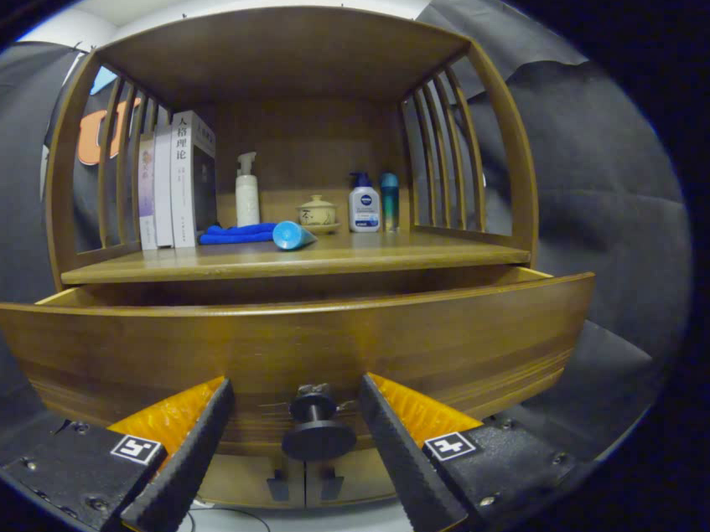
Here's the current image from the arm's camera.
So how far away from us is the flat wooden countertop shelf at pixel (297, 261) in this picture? I'd say 0.215 m.
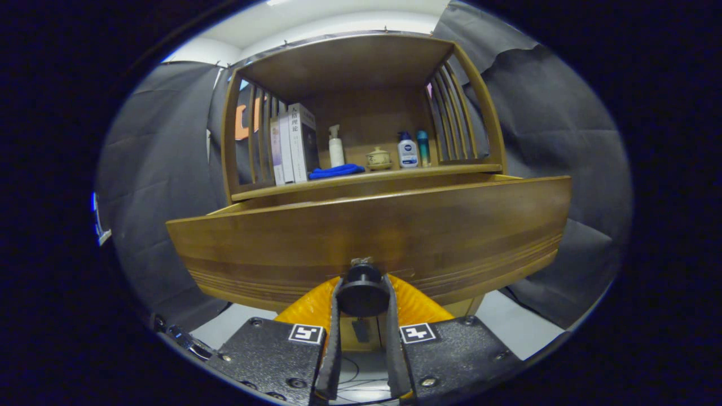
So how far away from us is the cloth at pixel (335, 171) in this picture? I'd say 0.486 m.
